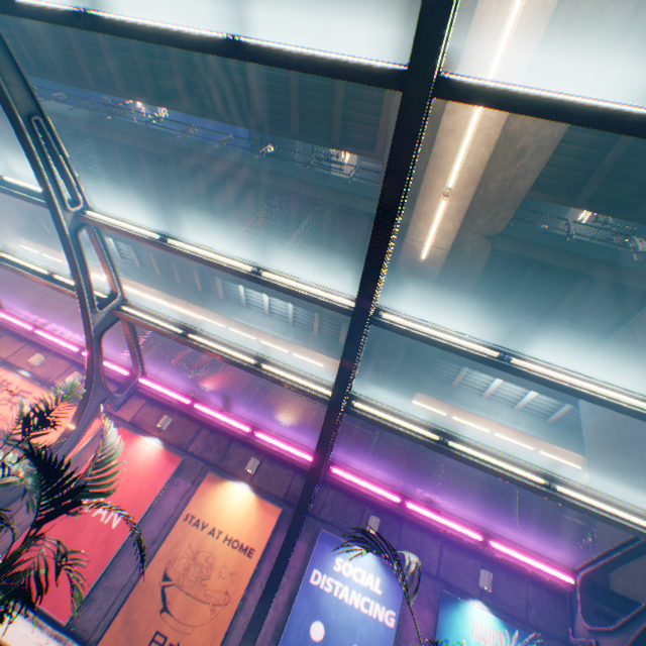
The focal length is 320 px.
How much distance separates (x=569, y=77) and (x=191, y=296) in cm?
2118

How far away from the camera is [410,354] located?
15469 millimetres

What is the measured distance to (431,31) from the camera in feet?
9.80

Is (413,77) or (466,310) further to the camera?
(466,310)

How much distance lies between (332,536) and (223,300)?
651 inches

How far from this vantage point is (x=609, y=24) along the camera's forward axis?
6.56 metres

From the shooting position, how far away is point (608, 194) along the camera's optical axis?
34.3 ft

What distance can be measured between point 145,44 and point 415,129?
15.5m

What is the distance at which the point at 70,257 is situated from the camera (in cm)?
779

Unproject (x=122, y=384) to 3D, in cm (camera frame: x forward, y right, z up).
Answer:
(1223, -758, -231)

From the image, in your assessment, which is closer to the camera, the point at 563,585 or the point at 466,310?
the point at 563,585

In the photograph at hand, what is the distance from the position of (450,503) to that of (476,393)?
32.1ft

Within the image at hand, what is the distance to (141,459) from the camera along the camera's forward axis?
10391 mm

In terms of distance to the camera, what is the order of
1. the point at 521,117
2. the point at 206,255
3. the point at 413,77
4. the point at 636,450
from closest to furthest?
the point at 413,77 < the point at 206,255 < the point at 521,117 < the point at 636,450

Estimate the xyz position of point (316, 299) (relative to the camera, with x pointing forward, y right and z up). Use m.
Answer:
(6.23, -0.13, 0.46)

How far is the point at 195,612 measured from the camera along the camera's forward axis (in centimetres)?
810

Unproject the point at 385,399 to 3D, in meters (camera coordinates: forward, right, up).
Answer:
(18.86, 3.62, -4.45)

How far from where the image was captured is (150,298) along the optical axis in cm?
2352

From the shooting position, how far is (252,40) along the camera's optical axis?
390cm

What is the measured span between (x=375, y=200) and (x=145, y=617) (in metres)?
16.0

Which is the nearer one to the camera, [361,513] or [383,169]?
[361,513]

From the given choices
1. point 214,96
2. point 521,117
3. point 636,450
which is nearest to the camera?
point 521,117

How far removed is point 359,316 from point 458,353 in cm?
190
